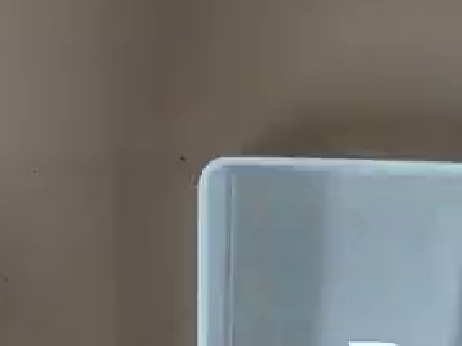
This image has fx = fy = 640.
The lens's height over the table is 0.432 m.
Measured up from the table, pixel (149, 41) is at 0.000 m.
